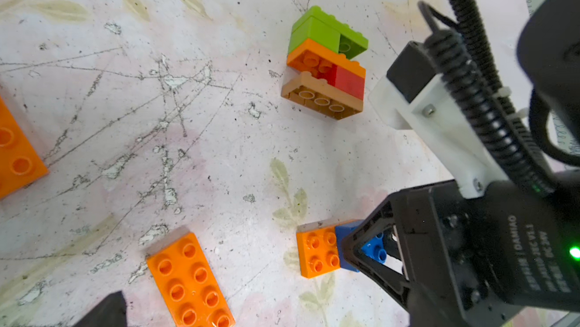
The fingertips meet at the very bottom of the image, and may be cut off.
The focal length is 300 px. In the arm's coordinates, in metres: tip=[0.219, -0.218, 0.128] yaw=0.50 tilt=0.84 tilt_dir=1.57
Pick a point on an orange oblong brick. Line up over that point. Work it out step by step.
Orange oblong brick: at (180, 268)
Where the gripper would land: (189, 266)
Error right in the image ≈ -0.005 m
Error up in the image ≈ -0.001 m
Image right, in the arm's axes = (cos(yaw), sin(yaw)) = (cos(0.50), sin(0.50)) = (0.878, 0.479)
Image up, in the arm's axes = (-sin(yaw), cos(yaw)) = (-0.479, 0.878)
Move = error right * image right + error up * image up = -0.005 * (0.878, 0.479) + (-0.001) * (-0.479, 0.878) = (-0.004, -0.003) m
Goal = tip + move = (0.219, -0.218) + (-0.004, -0.003) = (0.215, -0.221) m
Length of the move = sqrt((-0.004)^2 + (-0.003)^2) = 0.005 m
Lined up before moving (within 0.02 m)? 0.005 < 0.02, so yes
